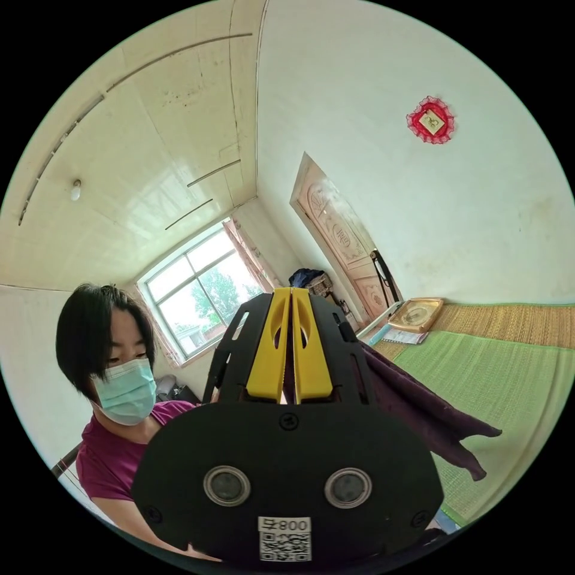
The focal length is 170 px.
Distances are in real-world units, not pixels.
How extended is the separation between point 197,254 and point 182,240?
1.624ft

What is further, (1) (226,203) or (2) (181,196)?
(1) (226,203)

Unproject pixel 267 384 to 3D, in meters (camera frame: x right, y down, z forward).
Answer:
(-0.009, 0.037, 0.062)

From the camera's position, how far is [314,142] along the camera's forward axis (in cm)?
113.1

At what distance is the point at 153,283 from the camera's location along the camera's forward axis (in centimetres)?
350.5

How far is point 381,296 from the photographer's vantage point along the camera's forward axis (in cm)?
182.9

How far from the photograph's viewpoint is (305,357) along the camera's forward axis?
0.072 m

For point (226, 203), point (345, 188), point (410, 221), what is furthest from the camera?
point (226, 203)

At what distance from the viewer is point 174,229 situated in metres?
2.785

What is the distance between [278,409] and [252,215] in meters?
3.877

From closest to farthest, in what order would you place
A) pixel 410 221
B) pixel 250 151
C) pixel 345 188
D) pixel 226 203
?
1. pixel 410 221
2. pixel 345 188
3. pixel 250 151
4. pixel 226 203

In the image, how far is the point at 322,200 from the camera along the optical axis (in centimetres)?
180.2

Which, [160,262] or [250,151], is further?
[160,262]

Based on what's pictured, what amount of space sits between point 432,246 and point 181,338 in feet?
16.001

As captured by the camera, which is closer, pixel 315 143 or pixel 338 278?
pixel 315 143

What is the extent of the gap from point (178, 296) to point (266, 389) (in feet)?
14.789

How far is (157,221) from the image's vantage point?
2.245m

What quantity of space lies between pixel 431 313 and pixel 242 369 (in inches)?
50.54

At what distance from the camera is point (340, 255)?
2.199 metres

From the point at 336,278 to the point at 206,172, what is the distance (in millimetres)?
2532

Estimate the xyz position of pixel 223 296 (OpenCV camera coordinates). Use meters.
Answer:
(-1.577, 0.073, 3.790)

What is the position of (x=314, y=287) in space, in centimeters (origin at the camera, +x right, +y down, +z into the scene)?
(35.5, -7.8, 250.2)

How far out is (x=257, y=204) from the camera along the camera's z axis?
3.405 metres
